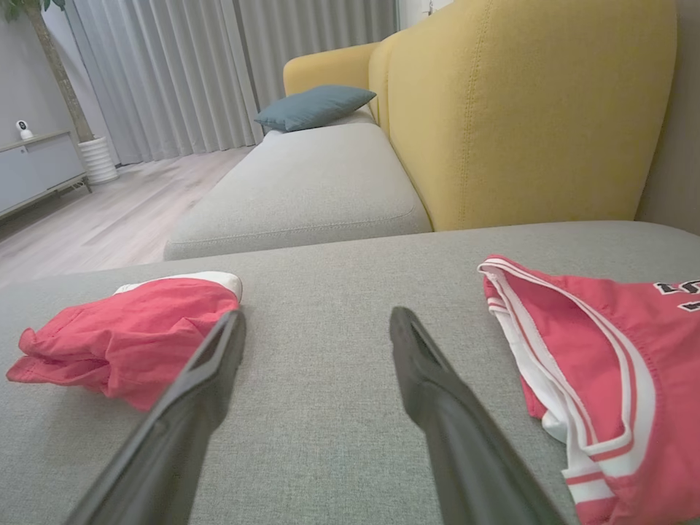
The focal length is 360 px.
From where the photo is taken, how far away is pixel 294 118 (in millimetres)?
1663

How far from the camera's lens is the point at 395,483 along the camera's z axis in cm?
20.8

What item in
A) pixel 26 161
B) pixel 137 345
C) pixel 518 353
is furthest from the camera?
pixel 26 161

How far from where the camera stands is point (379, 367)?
283 millimetres

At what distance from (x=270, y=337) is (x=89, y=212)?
2648 mm

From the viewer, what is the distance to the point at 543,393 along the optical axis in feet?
0.775

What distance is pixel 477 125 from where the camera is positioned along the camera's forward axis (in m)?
0.567

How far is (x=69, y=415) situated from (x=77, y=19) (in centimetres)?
443.7

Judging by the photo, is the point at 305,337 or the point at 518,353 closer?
the point at 518,353

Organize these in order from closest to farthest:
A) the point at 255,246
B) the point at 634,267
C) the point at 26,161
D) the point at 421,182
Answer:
1. the point at 634,267
2. the point at 255,246
3. the point at 421,182
4. the point at 26,161

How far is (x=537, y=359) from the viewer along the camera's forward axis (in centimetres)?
25.1

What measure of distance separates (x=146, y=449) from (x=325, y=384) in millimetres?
224

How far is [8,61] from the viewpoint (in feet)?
8.049

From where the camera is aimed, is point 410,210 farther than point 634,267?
Yes

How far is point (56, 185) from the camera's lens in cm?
246.9

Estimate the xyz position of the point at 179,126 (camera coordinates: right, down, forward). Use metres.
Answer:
(-1.777, -1.424, 3.681)

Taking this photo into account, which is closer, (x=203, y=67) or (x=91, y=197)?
(x=91, y=197)

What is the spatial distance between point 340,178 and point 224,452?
71.1 cm

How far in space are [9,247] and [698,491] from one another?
9.042 feet

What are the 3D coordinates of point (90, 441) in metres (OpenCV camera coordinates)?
(-0.200, 0.138, 0.245)

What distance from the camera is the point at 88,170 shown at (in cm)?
294.2

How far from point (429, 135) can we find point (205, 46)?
350.1 centimetres

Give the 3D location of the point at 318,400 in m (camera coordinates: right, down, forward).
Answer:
(-0.024, 0.104, 0.261)
